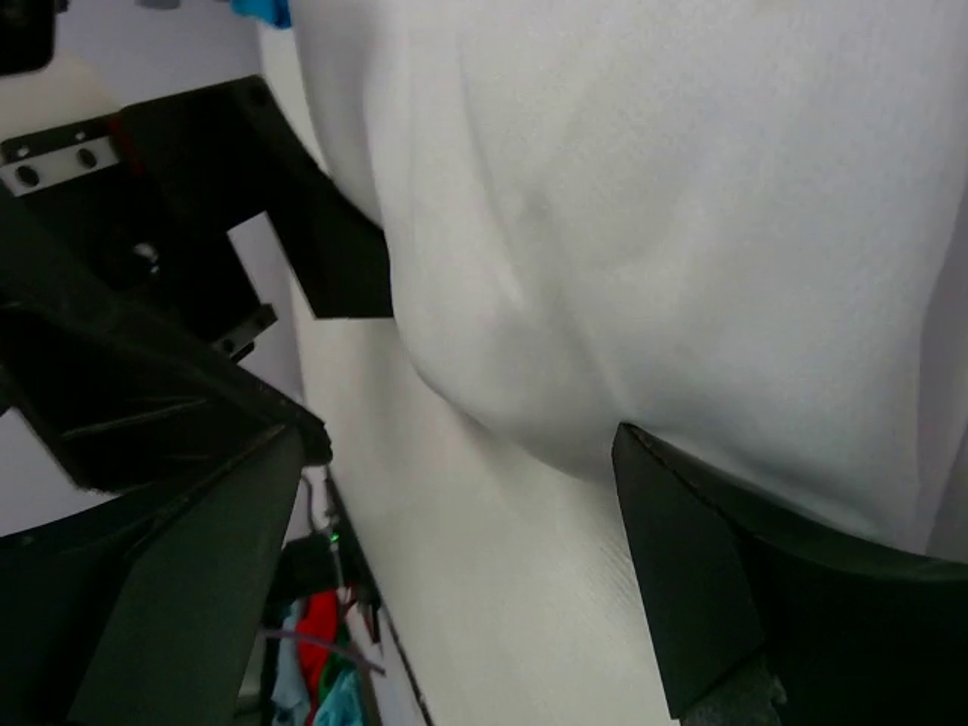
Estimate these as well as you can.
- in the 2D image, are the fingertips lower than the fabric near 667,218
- Yes
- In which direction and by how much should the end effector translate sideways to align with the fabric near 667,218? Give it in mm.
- Right: 44 millimetres
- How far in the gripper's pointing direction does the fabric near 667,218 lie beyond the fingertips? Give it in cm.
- 2.0 centimetres
